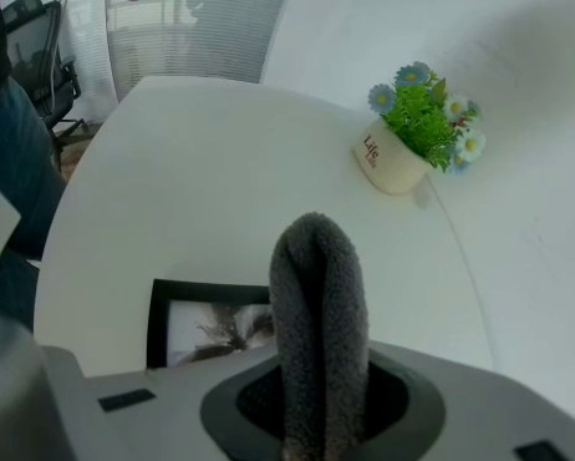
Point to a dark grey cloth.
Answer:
(317,329)

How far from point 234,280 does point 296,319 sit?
10.0 centimetres

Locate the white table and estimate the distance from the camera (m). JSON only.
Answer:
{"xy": [217, 166], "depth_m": 0.212}

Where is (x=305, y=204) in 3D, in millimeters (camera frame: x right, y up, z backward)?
(20, 30, -215)

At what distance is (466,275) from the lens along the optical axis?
0.760 feet

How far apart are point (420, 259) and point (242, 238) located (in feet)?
0.770

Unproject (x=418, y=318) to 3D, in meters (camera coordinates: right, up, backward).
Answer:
(0.156, -0.107, -0.177)

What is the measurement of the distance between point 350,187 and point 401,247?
11.0 centimetres

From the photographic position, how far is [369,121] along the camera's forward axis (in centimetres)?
37.7

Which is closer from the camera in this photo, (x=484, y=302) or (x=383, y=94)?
(x=383, y=94)

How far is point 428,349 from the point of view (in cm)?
15.9

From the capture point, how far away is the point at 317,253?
7.9 centimetres

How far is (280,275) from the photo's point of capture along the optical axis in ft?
0.268

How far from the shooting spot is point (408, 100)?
17.6cm

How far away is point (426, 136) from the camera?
0.195 meters

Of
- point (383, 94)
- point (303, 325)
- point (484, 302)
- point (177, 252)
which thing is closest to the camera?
point (303, 325)

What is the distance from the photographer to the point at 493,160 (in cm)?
19.9

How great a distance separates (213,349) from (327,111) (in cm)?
41.5

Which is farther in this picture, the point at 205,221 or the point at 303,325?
the point at 205,221
